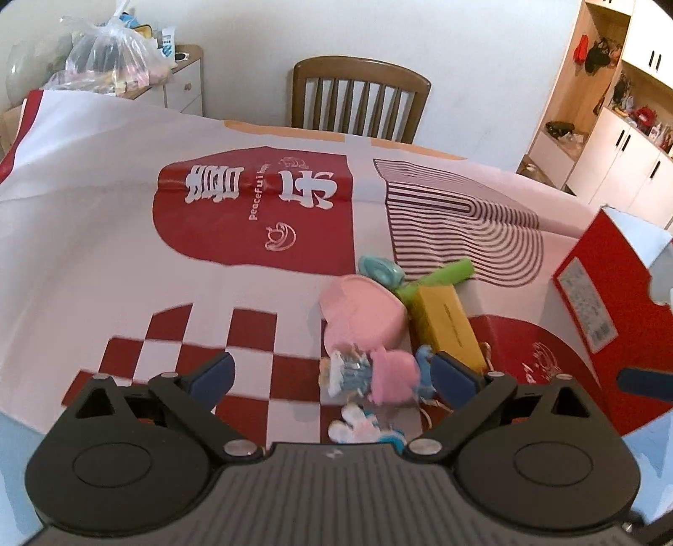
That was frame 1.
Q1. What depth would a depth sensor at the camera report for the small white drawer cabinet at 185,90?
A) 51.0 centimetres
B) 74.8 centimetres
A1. B)

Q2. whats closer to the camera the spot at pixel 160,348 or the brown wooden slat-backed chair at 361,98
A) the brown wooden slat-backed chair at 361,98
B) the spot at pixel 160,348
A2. B)

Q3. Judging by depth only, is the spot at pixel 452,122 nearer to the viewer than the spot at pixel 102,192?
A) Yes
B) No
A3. B)

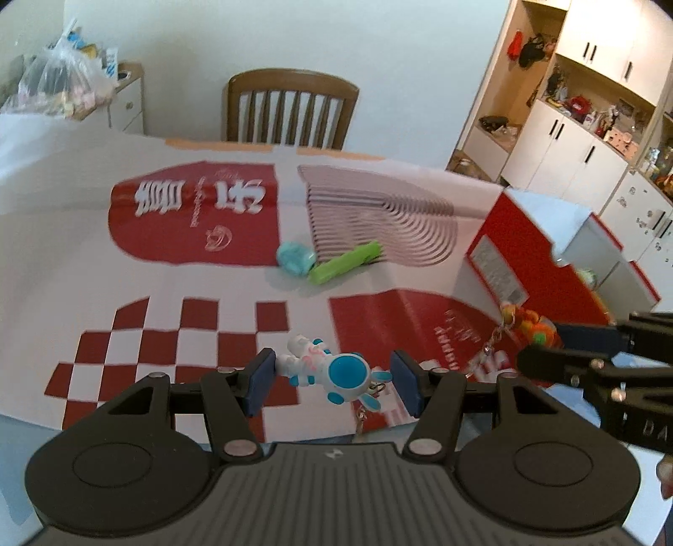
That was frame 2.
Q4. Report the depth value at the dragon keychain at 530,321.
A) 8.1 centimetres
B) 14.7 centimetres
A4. B)

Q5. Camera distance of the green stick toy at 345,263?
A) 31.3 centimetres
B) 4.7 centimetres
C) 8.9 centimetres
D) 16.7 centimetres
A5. A)

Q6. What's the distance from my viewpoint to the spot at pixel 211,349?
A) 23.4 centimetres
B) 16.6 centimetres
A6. A)

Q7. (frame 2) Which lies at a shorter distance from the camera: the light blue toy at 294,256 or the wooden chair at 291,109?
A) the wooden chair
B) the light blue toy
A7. B)

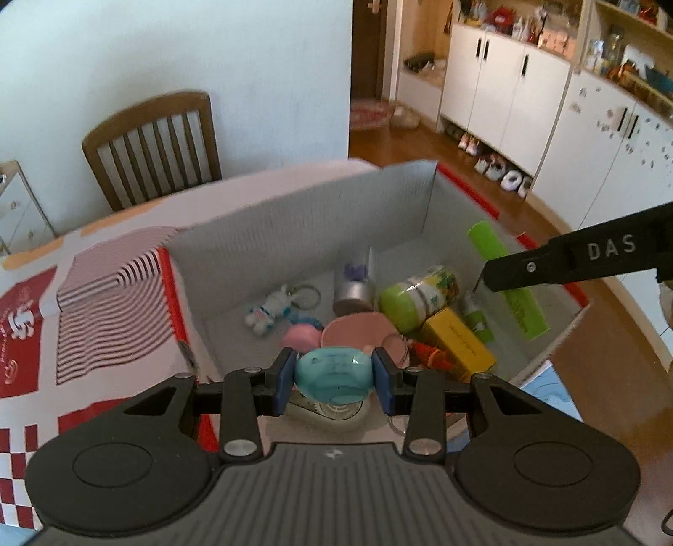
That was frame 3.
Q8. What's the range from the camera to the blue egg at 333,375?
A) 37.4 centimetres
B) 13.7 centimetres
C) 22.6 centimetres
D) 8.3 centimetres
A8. B)

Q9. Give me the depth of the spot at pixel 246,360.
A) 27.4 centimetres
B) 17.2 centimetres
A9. A)

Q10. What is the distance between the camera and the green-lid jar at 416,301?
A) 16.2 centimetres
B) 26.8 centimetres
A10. B)

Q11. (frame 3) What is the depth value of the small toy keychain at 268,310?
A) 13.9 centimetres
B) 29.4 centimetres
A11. B)

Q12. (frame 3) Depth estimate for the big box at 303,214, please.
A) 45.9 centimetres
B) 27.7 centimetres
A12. B)

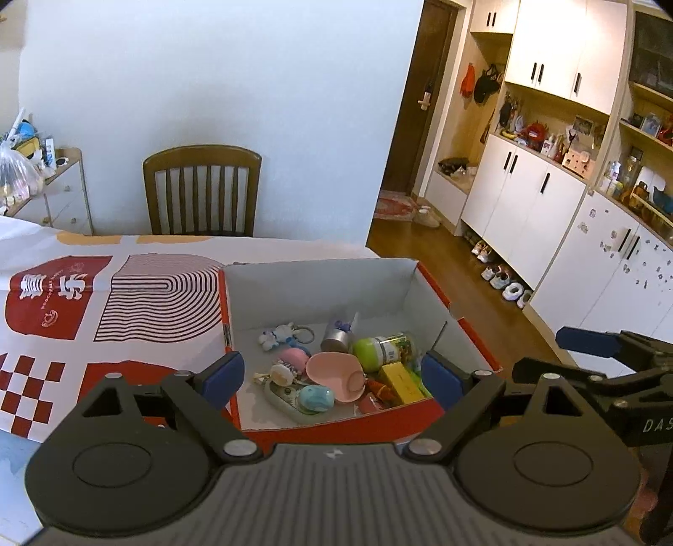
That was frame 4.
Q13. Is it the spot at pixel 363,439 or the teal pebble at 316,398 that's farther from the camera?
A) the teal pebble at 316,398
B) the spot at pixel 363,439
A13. A)

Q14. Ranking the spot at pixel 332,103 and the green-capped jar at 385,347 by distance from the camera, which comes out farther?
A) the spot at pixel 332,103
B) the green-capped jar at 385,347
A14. A)

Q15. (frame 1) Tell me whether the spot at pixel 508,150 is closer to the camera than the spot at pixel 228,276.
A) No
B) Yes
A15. A)

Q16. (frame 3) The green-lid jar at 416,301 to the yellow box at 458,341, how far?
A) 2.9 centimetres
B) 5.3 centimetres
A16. B)

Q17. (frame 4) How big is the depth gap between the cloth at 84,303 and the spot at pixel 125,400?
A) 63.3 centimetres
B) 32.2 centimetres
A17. B)

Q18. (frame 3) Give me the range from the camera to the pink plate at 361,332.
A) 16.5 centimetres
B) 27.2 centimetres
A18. B)

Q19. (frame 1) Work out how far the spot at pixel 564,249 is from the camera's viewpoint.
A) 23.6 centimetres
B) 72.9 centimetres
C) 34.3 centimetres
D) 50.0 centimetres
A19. C)

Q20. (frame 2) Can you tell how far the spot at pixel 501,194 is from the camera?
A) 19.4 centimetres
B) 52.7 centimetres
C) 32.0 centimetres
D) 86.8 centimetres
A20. C)

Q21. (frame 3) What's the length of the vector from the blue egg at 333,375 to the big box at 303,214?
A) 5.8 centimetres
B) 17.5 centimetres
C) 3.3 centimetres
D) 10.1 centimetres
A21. B)

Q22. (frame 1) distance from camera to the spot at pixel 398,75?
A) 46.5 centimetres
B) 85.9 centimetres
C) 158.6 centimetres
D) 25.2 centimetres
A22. B)

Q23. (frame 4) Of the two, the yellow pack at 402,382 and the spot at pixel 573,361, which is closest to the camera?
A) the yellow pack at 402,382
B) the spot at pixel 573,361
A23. A)

